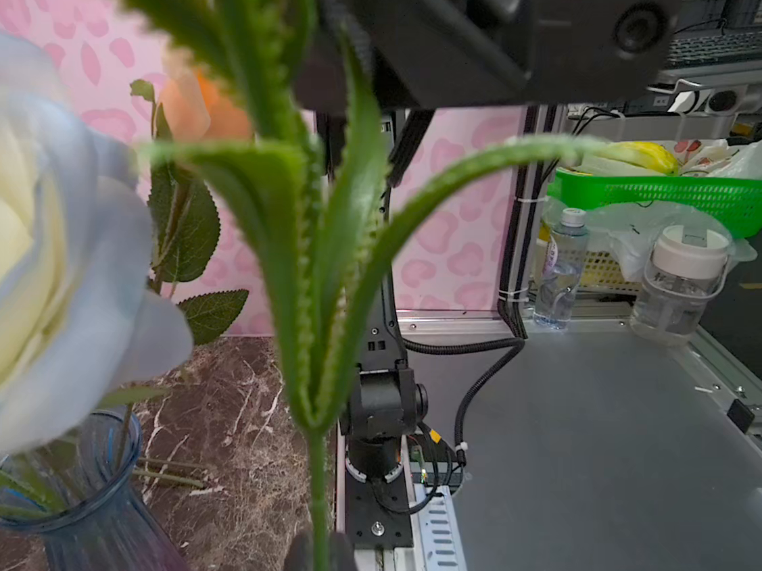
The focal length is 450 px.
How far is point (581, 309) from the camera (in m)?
0.787
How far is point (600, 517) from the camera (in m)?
0.484
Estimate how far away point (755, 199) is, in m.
0.695
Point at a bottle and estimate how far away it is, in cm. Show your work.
Location: (565, 251)
Endpoints: (549, 327), (575, 208)
Span in the image = √((575 - 549)² + (327 - 208)²) = 122 px
Actual span ≈ 18.6 cm
Distance = focal length · actual span / span in the image = 450 · 18.6 / 122 = 68.6 cm
